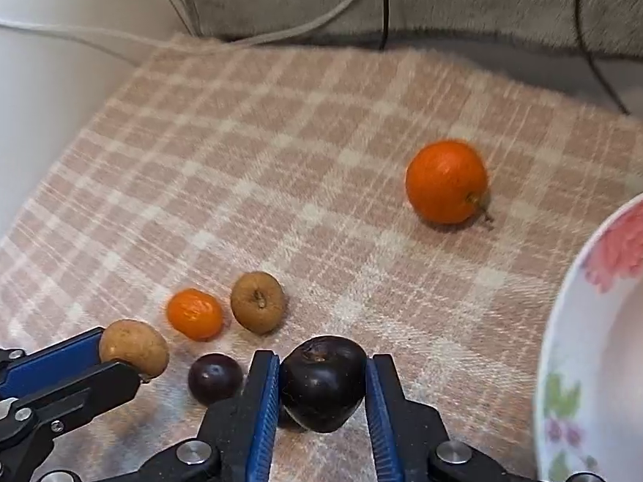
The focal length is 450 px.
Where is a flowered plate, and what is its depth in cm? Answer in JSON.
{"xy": [621, 392], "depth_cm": 13.2}
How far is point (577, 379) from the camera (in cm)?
12.8
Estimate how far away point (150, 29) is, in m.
0.370
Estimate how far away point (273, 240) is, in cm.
23.0
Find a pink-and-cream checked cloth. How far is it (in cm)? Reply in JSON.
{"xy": [226, 161], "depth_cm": 27.2}
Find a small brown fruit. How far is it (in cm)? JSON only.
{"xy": [255, 300], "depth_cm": 19.6}
